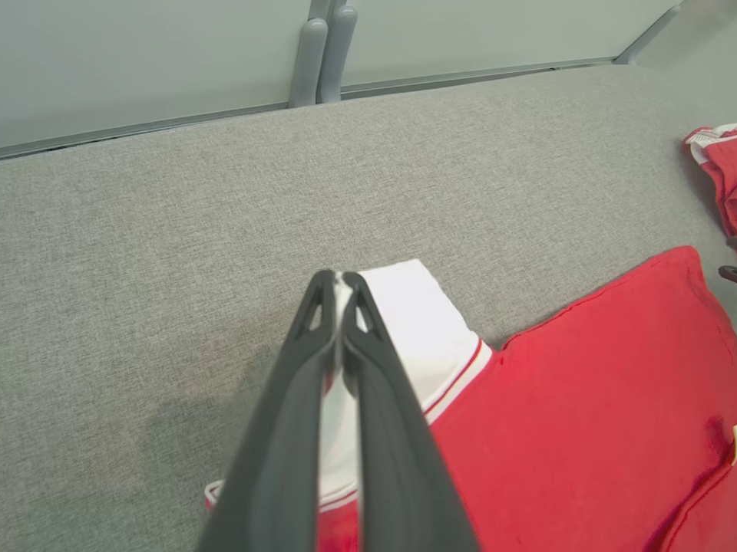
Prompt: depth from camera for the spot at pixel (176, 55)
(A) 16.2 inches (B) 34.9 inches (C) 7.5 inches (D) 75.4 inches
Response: (A) 16.2 inches

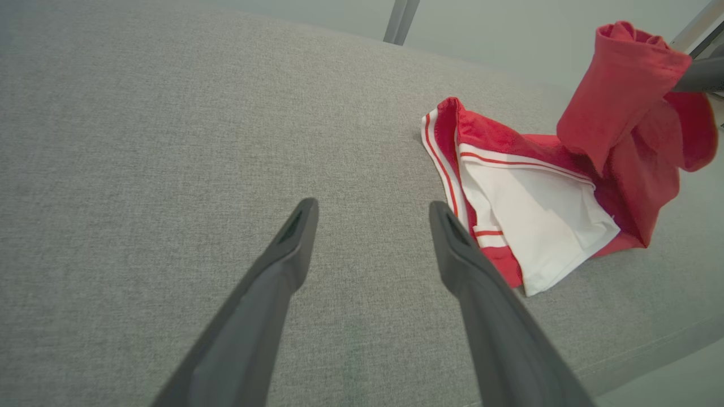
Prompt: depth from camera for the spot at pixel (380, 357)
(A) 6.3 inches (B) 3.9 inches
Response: (A) 6.3 inches

